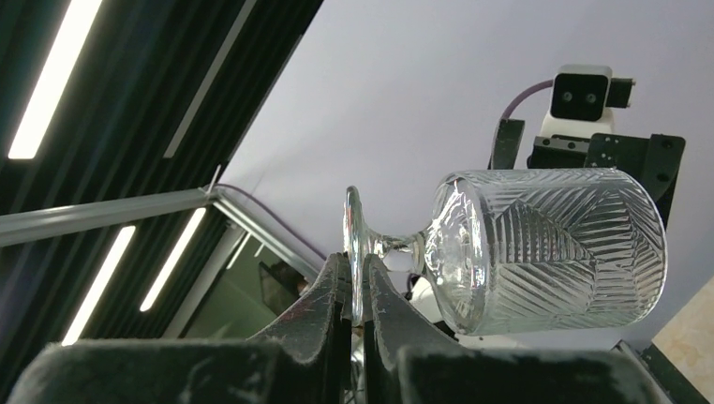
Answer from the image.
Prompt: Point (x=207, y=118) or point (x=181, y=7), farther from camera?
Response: point (x=207, y=118)

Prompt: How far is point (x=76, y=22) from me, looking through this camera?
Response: around 1.59 m

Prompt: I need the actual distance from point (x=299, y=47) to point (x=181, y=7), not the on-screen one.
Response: around 1.39 m

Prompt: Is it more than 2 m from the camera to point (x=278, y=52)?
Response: yes

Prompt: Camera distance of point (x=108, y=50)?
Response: around 1.78 m

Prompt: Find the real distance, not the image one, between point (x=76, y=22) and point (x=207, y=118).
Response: around 1.08 m

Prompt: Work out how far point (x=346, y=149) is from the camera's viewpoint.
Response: around 0.91 m

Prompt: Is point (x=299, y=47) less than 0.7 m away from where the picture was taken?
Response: no

